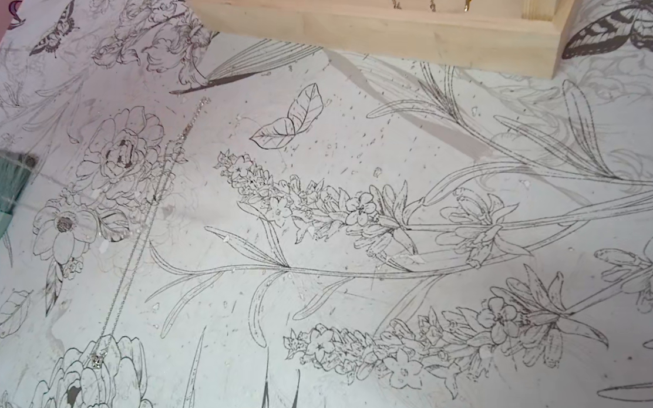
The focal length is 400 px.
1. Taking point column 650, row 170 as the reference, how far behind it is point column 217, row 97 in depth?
~0.137m
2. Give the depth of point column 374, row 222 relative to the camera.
~0.259m
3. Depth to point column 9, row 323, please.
~0.350m
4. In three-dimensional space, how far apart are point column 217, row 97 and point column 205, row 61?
~0.047m
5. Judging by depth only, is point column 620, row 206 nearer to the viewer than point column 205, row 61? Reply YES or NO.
YES
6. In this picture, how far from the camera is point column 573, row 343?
~0.199m
